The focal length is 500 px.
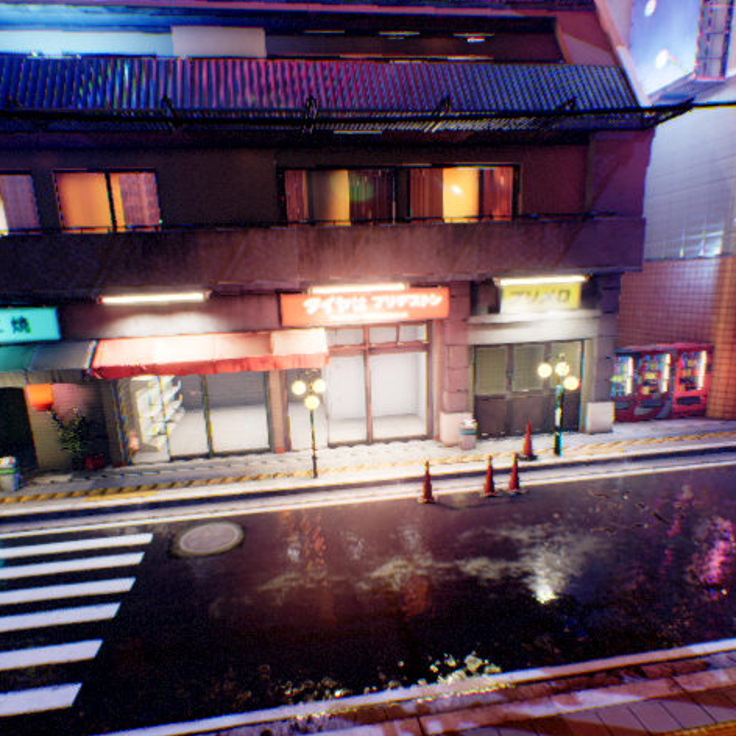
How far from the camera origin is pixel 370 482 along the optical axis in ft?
35.8

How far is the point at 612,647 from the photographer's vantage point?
5943mm

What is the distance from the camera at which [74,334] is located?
36.2 feet

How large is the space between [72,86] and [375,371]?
10.2 meters

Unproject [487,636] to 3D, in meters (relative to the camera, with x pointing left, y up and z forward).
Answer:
(-1.50, -3.42, 6.15)

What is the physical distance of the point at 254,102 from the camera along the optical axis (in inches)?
412

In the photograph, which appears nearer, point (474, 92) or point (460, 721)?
point (460, 721)

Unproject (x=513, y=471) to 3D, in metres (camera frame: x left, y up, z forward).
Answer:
(-3.04, -2.22, 10.51)

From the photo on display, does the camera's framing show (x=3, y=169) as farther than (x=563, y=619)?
Yes

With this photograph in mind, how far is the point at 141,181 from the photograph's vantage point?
11419mm

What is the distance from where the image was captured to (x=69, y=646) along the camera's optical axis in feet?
19.8

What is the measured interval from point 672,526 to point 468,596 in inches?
175

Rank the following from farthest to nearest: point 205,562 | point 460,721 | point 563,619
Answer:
point 205,562, point 563,619, point 460,721

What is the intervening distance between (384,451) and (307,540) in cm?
441

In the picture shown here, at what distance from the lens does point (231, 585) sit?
24.1 feet

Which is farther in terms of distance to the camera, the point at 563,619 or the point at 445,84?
the point at 445,84

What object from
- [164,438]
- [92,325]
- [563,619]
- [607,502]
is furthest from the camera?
[164,438]

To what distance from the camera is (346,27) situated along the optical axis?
42.9 ft

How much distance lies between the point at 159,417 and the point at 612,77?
1482 centimetres

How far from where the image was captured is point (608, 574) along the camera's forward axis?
7.48 metres

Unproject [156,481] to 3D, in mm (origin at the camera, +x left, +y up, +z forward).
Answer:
(4892, -2635, 11113)

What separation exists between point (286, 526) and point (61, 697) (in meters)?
4.49

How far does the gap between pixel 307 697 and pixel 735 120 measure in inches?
657
